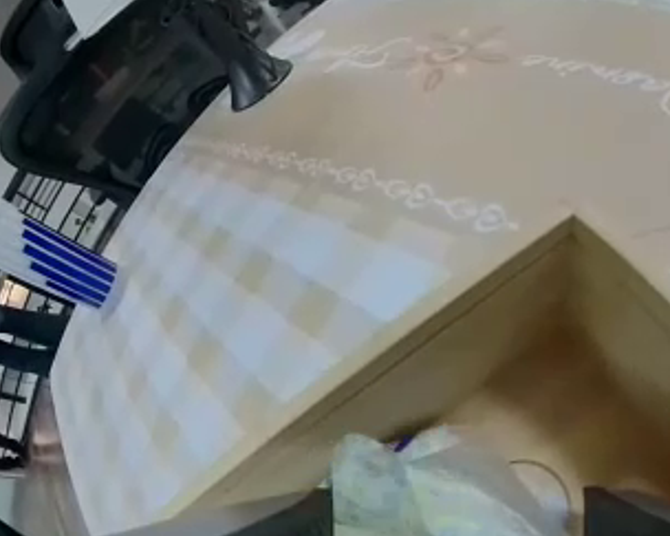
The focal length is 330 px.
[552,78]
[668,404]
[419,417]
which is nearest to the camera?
[668,404]

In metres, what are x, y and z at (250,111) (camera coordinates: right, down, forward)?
(-0.113, -0.195, 0.437)

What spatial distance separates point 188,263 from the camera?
32.9cm

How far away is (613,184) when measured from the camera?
0.14m

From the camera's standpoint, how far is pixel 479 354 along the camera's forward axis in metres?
0.10

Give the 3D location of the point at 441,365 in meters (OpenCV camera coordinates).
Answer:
(0.030, 0.029, 0.092)

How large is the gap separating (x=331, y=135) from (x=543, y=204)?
0.20m

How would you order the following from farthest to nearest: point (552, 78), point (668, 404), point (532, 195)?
1. point (552, 78)
2. point (532, 195)
3. point (668, 404)

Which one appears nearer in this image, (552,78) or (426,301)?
(426,301)

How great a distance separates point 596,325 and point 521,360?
0.04 m

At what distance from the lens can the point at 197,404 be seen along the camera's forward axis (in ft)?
0.78

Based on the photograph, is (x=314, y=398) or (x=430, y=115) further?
(x=430, y=115)

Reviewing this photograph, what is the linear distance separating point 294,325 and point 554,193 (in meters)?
0.17

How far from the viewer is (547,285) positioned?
0.269 feet

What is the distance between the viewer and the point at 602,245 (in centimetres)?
5.9

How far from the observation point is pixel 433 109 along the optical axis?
0.25 metres

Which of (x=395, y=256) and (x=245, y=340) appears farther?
(x=245, y=340)

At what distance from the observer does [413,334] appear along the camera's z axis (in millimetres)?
76

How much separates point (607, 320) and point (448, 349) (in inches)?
1.97

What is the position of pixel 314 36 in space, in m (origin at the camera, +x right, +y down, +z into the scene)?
(-0.052, -0.342, 0.485)

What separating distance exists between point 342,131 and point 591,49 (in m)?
0.22

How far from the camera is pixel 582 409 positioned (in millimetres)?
98

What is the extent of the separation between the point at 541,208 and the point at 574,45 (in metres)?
0.18
